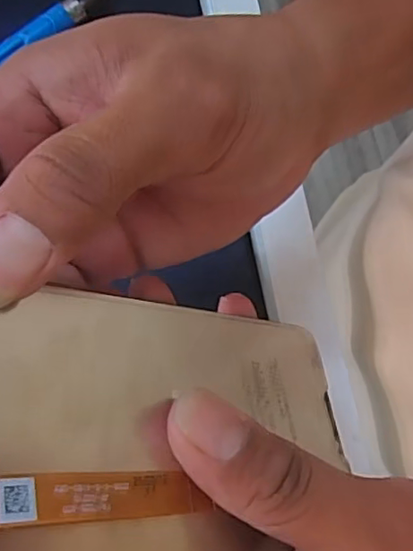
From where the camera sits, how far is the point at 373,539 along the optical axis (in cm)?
14.5

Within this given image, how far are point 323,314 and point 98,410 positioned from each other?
186mm

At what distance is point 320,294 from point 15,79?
203 mm

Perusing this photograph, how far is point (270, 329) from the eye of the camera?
0.665 feet

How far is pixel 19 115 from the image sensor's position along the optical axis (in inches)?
5.78

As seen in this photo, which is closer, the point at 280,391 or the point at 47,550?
the point at 47,550

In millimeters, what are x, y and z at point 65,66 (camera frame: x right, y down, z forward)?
(-37, -54, 147)

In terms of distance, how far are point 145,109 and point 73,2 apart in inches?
9.42

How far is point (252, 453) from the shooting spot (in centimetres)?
14.8

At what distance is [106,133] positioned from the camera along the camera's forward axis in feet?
0.407

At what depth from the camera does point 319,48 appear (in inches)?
7.15

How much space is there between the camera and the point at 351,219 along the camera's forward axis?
14.54 inches

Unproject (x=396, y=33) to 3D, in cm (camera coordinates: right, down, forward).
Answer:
(7.4, -9.4, 22.5)

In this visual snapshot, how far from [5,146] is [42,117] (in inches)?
0.48

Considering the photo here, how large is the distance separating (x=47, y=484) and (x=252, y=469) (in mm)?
52

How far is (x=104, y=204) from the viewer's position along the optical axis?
126 mm

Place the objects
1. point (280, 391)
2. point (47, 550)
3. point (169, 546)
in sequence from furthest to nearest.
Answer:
1. point (280, 391)
2. point (169, 546)
3. point (47, 550)

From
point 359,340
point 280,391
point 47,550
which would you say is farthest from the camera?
point 359,340

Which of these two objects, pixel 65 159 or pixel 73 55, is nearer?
pixel 65 159

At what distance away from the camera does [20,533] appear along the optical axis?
112 mm

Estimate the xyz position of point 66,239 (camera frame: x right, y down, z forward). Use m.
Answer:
(-0.031, -0.008, 0.127)

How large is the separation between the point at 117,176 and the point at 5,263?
0.031 meters

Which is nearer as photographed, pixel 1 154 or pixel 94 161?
pixel 94 161
